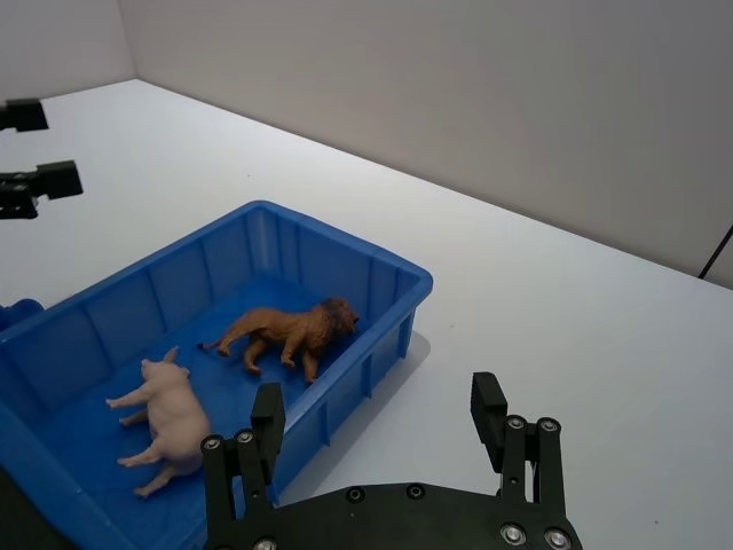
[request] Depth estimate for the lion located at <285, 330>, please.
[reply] Around 33.1 centimetres.
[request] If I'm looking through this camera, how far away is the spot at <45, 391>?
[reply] Around 28.8 centimetres.
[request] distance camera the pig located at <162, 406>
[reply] Around 27.1 centimetres.
